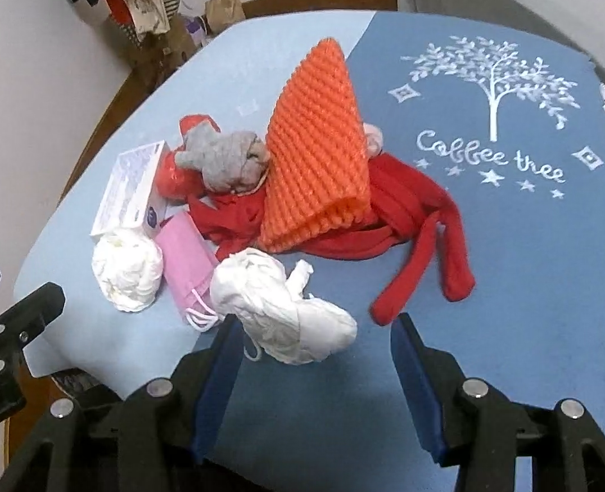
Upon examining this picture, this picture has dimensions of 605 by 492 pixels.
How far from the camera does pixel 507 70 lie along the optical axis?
1.000 ft

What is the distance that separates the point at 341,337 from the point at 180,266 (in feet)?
0.398

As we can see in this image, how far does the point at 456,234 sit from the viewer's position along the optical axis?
19.0cm

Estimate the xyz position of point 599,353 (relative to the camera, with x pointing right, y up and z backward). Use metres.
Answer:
(0.183, -0.069, -0.147)

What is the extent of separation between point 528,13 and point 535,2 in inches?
2.21

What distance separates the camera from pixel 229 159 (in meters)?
0.230

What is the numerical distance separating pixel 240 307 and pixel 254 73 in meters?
0.339

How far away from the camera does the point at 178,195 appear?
27.1cm

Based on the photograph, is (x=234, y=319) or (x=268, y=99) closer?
(x=234, y=319)

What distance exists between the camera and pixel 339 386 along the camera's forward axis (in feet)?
0.596

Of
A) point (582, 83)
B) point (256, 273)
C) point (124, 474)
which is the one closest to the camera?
point (124, 474)

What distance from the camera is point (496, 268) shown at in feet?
0.643

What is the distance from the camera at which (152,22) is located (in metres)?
1.119

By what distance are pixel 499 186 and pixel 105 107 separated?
1.616 m

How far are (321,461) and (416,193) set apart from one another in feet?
0.554

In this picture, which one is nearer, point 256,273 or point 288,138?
point 256,273

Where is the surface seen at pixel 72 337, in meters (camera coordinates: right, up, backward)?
(-0.199, -0.079, -0.242)

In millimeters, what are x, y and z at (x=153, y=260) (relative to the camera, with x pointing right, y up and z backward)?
(-101, -10, -219)

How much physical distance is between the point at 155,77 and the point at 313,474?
182.0cm

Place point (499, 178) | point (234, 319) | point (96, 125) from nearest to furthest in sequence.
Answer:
point (234, 319), point (499, 178), point (96, 125)

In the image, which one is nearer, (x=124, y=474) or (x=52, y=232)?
(x=124, y=474)

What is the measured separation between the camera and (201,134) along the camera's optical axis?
243 mm

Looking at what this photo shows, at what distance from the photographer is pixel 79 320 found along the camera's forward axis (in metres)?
0.248
